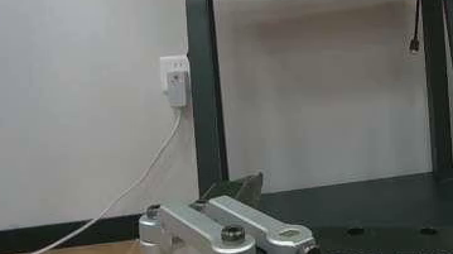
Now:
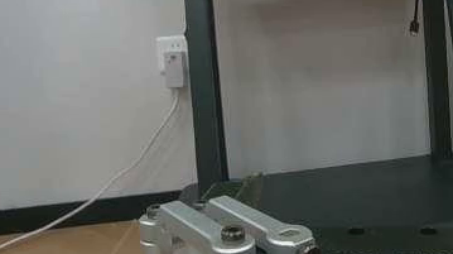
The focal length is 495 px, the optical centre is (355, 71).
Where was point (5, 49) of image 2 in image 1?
[10, 70]
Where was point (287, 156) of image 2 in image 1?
[288, 174]
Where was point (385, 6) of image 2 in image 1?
[385, 25]
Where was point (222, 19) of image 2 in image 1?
[224, 39]
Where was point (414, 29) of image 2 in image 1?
[414, 48]
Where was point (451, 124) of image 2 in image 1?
[452, 141]
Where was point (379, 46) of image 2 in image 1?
[379, 64]
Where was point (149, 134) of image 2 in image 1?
[152, 153]
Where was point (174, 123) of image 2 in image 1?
[177, 142]
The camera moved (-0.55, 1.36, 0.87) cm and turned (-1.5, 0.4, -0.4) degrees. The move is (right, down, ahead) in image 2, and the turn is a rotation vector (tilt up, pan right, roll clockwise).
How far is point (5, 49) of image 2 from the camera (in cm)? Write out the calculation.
Match in image 1: (10, 70)
Lens distortion: small
Corrected for the turn = (10, 70) rotated by (1.5, -0.4, 0.4) degrees = (5, 55)
Disparity in y = 55 - 49 = 6 px, too small to triangulate
Depth by eye ≈ 111.6 cm
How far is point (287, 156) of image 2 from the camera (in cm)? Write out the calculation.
Match in image 1: (288, 174)
Lens distortion: small
Corrected for the turn = (288, 174) rotated by (1.5, -0.4, 0.4) degrees = (284, 160)
Disparity in y = 160 - 156 = 4 px, too small to triangulate
Depth by eye ≈ 124.5 cm
